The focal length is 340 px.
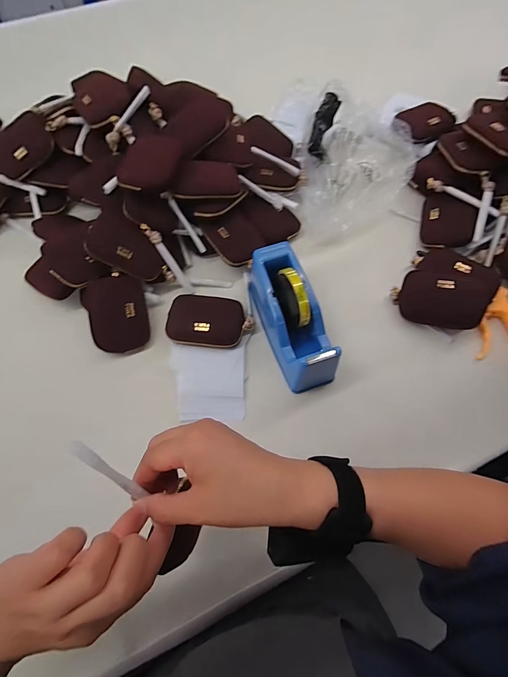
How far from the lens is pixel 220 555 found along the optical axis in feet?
1.43

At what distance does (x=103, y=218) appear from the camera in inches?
21.08

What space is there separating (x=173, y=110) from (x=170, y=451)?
0.63 meters

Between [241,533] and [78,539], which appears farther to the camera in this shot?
[241,533]

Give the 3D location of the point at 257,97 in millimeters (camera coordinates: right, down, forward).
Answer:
(11, -811, 1137)

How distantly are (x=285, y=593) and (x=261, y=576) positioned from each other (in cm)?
4.0

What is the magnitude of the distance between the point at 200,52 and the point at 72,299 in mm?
962

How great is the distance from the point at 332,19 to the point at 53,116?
0.94 meters

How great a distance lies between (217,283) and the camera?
0.57 m

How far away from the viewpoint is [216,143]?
1.920ft

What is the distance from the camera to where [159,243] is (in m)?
0.54

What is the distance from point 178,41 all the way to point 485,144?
944mm

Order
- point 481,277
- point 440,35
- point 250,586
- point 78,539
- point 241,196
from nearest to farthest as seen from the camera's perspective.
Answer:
point 78,539 < point 250,586 < point 481,277 < point 241,196 < point 440,35

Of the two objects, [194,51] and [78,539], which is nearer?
[78,539]

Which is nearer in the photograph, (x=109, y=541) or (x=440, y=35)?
(x=109, y=541)

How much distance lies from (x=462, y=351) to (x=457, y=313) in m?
0.06

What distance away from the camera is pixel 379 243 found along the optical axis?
0.57 m

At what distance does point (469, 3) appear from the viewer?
0.97 metres

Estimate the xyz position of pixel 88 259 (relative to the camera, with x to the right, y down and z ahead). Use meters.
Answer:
(-0.255, -0.122, 0.519)

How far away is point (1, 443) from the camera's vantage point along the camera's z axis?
0.80m

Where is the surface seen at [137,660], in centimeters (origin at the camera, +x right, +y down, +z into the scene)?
(-13.0, 36.0, 37.7)

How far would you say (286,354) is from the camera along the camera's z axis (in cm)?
47.2

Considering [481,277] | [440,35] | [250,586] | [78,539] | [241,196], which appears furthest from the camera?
[440,35]
